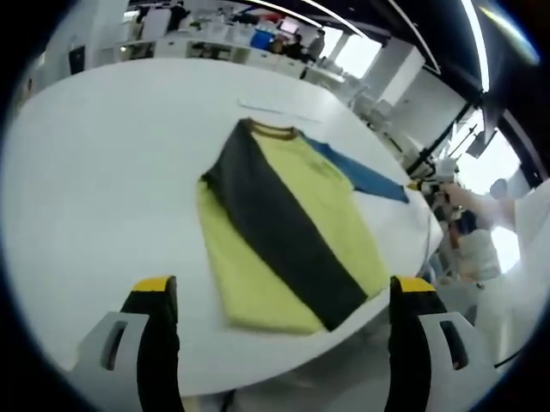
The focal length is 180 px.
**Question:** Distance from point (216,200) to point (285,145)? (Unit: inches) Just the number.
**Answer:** 8.7

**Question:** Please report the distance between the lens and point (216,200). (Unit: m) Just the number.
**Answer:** 0.247

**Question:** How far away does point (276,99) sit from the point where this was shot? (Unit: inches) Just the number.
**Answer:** 23.2

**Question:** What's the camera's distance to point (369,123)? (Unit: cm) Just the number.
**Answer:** 308.8

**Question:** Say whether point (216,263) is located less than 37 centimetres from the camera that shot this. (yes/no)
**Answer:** Yes.

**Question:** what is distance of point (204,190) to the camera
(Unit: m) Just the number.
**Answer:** 0.247

